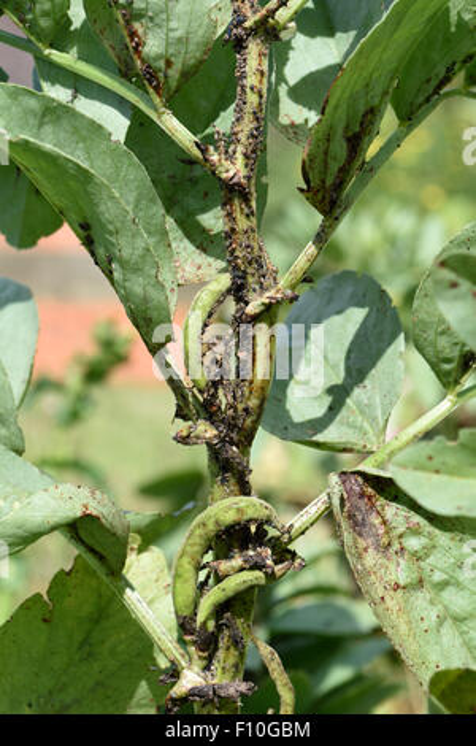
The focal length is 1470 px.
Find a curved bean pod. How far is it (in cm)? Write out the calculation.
Pixel: (205, 540)
Edge pixels: (173, 602), (248, 497)
Apparent span = √((248 - 173)² + (602 - 497)²) = 129 px
Real span ≈ 4.5 cm
Depth = focal length × real span / apparent span = 1470 × 4.5 / 129 = 51.3 cm
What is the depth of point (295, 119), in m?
0.579
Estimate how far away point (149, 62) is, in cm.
51.7
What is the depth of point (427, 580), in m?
0.504
